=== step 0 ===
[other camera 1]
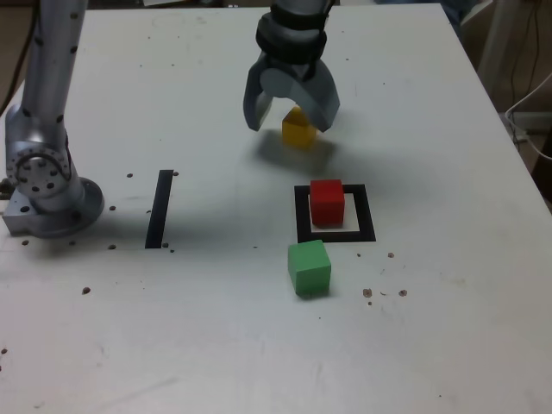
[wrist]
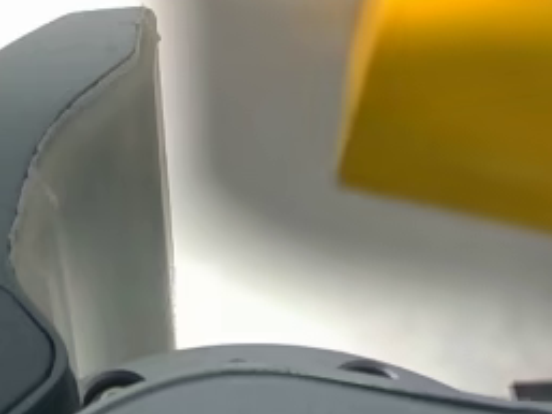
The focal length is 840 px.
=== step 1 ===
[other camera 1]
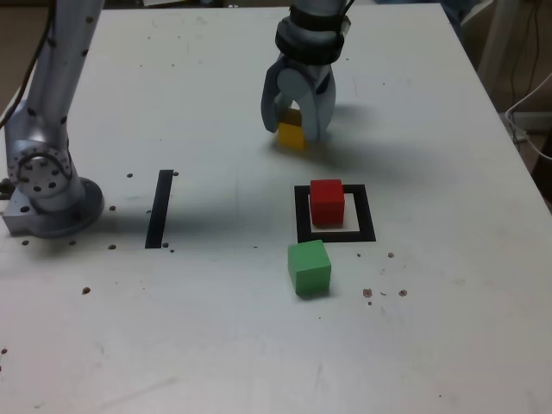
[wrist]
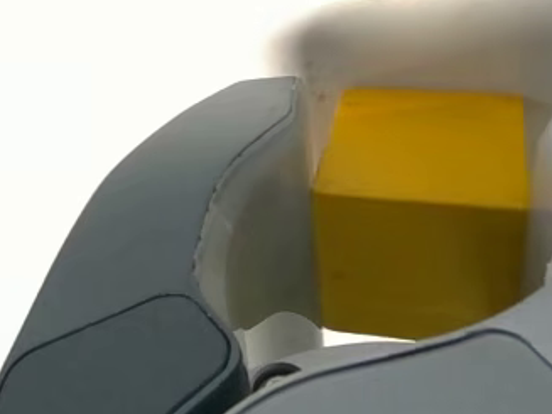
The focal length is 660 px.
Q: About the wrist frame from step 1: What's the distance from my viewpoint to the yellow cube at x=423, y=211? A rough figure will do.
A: 5 inches.
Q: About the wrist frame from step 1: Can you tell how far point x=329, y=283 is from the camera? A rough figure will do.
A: 5 inches.
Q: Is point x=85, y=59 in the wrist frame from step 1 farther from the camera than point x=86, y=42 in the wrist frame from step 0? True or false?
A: True.
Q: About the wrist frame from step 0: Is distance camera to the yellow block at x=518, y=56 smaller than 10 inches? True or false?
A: True.
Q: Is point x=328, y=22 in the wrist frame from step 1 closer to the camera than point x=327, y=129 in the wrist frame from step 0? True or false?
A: True.
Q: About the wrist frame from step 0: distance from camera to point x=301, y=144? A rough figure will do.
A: 7 inches.
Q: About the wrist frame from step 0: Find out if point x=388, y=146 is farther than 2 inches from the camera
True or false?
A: True.
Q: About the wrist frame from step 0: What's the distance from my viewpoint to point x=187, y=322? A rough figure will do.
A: 9 inches.
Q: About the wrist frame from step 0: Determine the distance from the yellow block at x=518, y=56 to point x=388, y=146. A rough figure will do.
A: 1 inch.
